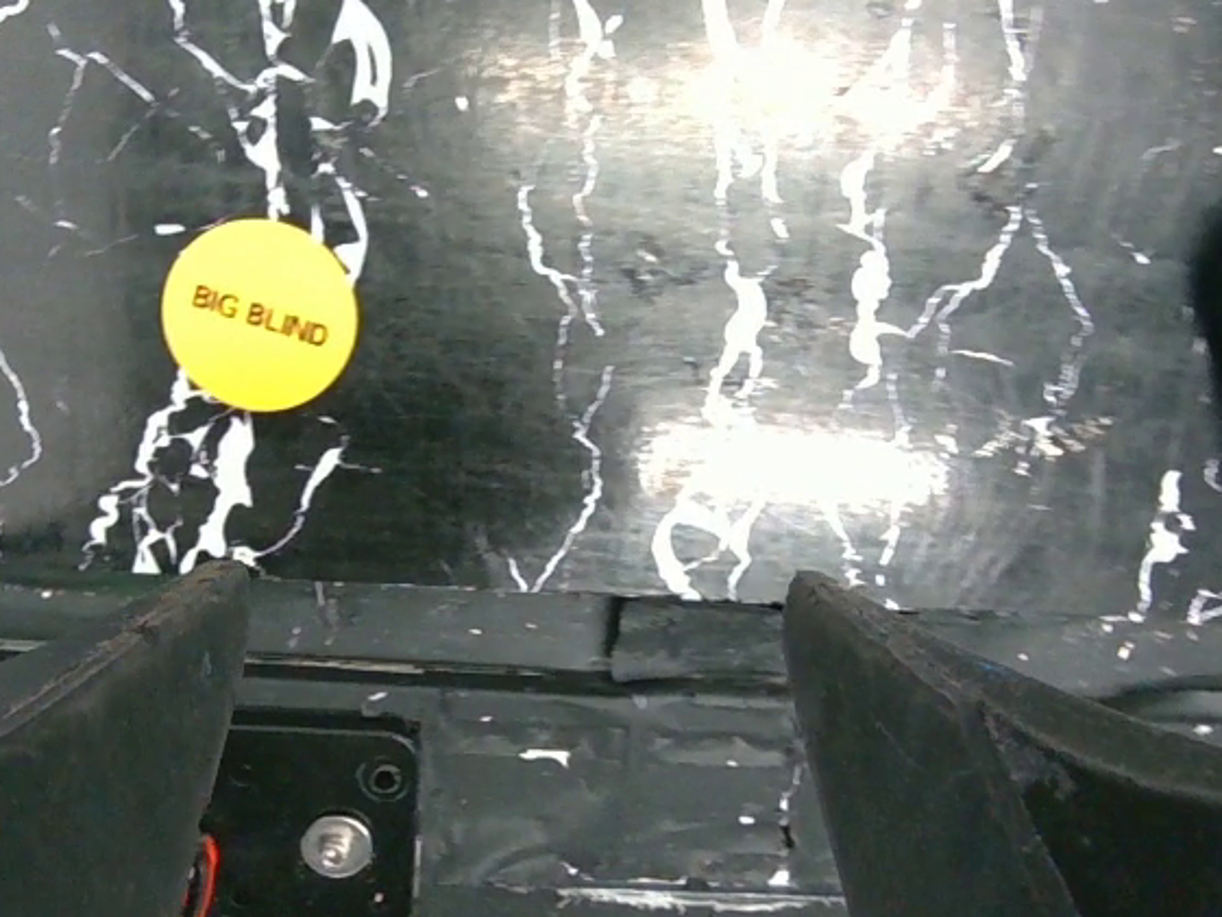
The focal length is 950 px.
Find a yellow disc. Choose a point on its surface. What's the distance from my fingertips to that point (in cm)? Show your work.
Where the fingertips would meet: at (510, 591), depth ≈ 14.9 cm
Yellow disc: at (260, 314), depth ≈ 23.6 cm
Forward = object depth - fingertip depth = 23.6 - 14.9 = 8.7 cm
Right of the fingertips ≈ -6.4 cm
Down from the fingertips ≈ -5.9 cm
Straight-line distance = sqrt(forward^2 + right^2 + down^2) = sqrt(8.7^2 + (-6.4)^2 + (-5.9)^2) = 12.3 cm
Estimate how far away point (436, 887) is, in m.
0.281
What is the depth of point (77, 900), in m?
0.095
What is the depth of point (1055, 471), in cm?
26.0
